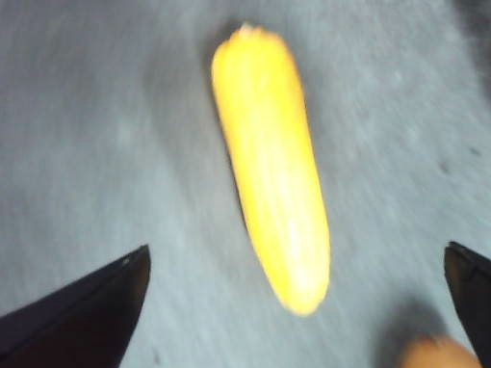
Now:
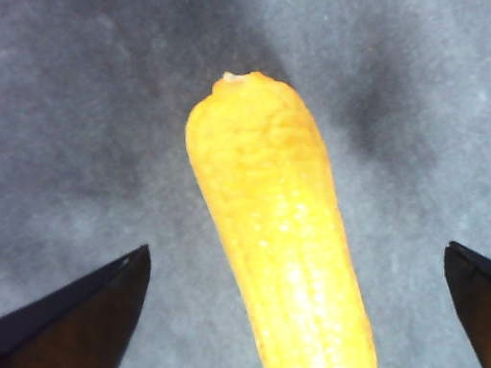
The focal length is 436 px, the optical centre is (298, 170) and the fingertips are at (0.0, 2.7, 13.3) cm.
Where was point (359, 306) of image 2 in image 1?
[321, 204]
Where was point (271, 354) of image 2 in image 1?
[258, 232]
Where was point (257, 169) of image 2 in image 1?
[262, 92]
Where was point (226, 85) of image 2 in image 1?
[242, 34]
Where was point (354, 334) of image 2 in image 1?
[317, 224]
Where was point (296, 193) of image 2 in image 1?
[285, 115]
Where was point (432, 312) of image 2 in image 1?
[364, 222]
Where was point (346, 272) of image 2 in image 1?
[313, 179]
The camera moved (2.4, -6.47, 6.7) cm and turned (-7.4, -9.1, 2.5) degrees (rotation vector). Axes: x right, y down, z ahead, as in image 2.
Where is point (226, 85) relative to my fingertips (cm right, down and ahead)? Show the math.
In image 1: (242, 34)
Lens distortion: small
With the camera's turn undone = (242, 34) rotated by (7.4, 9.1, -2.5) degrees = (303, -28)
Parallax in y = -28 − 85 = -113 px
Pixels from centre = -28 − 170 = -198 px
Depth = (focal length × move down − pixels from centre × move ahead) / parallax = (436 × (-6.47) − (-198) × 6.7) / (-113) = (-2820.92 − (-1326.6)) / (-113) = -1494.32 / (-113) = 13.2 cm
Right of the camera = (x − centre x) × depth / focal length = (226 − 298) × 13.2 / 436 = -2.2 cm
Down from the camera = (y − centre y) × depth / focal length = (85 − 170) × 13.2 / 436 = -2.6 cm
Offset = (right, down, depth) − fingertips = (-2.2, -2.6, 13.2) − (0.0, 2.7, 13.3) = (-2.2, -5.3, -0.1) cm
Is that point where the fingertips would close? no
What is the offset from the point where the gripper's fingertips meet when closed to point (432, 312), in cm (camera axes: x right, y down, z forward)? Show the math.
In image 1: (364, 222)
Lens distortion: small
With the camera's turn undone = (364, 222) rotated by (7.4, 9.1, -2.5) degrees = (438, 162)
Parallax in y = 162 − 312 = -150 px
Pixels from centre = 162 − 170 = -8 px
Depth = (focal length × move down − pixels from centre × move ahead) / parallax = (436 × (-6.47) − (-8) × 6.7) / (-150) = (-2820.92 − (-53.6)) / (-150) = -2767.32 / (-150) = 18.4 cm
Right of the camera = (x − centre x) × depth / focal length = (432 − 298) × 18.4 / 436 = 5.7 cm
Down from the camera = (y − centre y) × depth / focal length = (312 − 170) × 18.4 / 436 = 6.0 cm
Offset = (right, down, depth) − fingertips = (5.7, 6.0, 18.4) − (0.0, 2.7, 13.3) = (5.7, 3.3, 5.1) cm
Is that point where the fingertips would close? no
